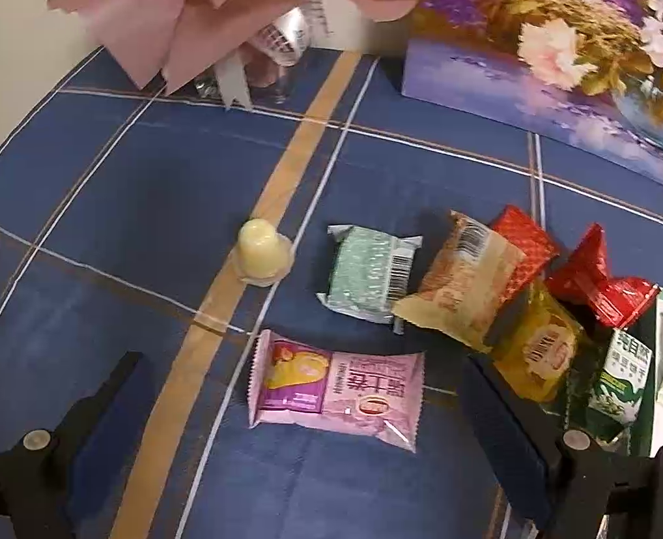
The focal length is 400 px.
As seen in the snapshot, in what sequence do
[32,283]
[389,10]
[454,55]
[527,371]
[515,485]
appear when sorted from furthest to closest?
[454,55]
[32,283]
[389,10]
[527,371]
[515,485]

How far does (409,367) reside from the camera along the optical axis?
0.775 feet

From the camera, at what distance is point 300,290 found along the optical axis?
29.1 cm

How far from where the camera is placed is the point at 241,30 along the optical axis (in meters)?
0.240

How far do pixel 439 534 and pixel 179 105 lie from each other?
47.2 centimetres

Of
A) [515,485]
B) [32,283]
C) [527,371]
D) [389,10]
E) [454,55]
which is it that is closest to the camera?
[515,485]

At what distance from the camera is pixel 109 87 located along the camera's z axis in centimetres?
43.5

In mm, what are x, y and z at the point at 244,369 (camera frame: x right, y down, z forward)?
(-58, 68, 260)

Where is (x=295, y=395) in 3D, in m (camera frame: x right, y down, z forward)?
(-0.020, 0.072, 0.218)

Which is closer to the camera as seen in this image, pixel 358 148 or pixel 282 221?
pixel 282 221

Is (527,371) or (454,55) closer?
(527,371)

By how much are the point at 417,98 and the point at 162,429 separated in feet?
1.307

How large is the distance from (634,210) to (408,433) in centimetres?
34.0

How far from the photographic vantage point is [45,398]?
237 mm

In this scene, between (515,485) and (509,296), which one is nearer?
(515,485)

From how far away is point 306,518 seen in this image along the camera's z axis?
0.694 ft

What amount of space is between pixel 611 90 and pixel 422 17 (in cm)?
21.6

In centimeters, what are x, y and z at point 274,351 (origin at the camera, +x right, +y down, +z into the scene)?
(-3.5, 5.1, 24.2)

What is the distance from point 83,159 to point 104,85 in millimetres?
156

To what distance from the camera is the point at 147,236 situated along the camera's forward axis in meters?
0.313

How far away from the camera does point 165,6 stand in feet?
0.802

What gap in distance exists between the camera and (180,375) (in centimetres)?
25.5

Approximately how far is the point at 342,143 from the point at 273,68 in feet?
0.380
